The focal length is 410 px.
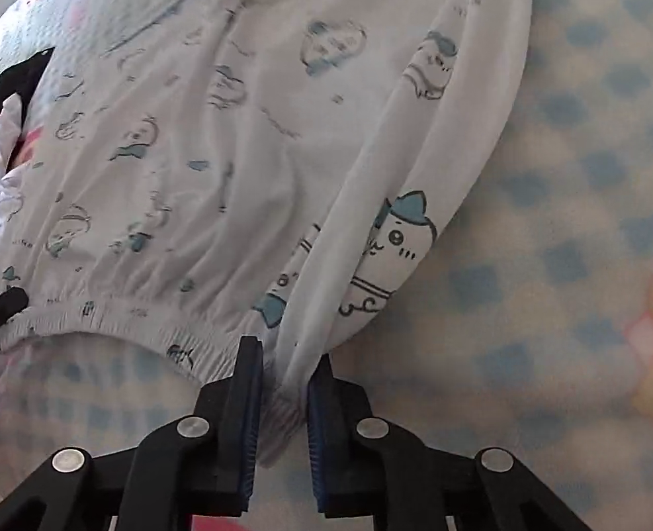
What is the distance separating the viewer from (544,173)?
131 millimetres

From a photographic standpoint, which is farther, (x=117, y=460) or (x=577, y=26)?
(x=577, y=26)

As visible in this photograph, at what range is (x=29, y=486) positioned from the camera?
0.051 metres

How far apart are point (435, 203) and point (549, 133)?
0.197 ft

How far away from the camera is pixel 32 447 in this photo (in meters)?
0.208

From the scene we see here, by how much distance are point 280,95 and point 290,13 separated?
83 mm

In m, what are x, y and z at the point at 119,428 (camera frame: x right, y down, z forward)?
(-0.106, 0.088, 0.183)

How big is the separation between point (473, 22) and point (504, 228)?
8.5 centimetres

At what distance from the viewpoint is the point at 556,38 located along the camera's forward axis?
0.135m

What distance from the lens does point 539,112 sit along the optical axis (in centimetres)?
13.6

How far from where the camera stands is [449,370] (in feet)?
0.426

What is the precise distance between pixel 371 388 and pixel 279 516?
6.4 centimetres

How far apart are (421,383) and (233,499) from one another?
0.277 ft

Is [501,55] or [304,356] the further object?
[501,55]

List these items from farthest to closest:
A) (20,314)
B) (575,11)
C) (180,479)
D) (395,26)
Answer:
(20,314) > (395,26) > (575,11) > (180,479)

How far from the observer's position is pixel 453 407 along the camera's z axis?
12.7 cm

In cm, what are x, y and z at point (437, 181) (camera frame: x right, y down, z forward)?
(3.6, -2.7, 12.6)

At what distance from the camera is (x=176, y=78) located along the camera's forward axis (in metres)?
0.260

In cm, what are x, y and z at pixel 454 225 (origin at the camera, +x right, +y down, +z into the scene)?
(4.6, -1.4, 14.1)

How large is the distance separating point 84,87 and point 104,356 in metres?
0.324

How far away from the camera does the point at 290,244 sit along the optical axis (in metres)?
0.166

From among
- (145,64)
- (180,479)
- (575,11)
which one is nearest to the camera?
(180,479)

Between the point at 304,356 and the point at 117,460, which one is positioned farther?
the point at 304,356
